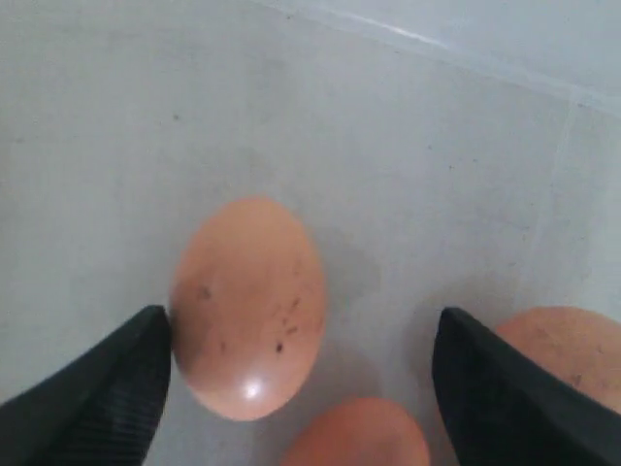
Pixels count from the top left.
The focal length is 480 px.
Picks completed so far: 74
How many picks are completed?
74 picks
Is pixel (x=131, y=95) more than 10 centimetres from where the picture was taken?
Yes.
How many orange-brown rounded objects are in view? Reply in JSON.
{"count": 3}
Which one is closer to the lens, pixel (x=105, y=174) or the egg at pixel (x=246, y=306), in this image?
The egg at pixel (x=246, y=306).
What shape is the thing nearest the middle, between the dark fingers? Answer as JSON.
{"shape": "oval"}
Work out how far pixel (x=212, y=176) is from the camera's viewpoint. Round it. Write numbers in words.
Sixteen centimetres.
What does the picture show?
Smooth orange-brown objects that look like eggs rest on a pale, speckled surface, with two dark gripper fingers reaching in from the bottom.
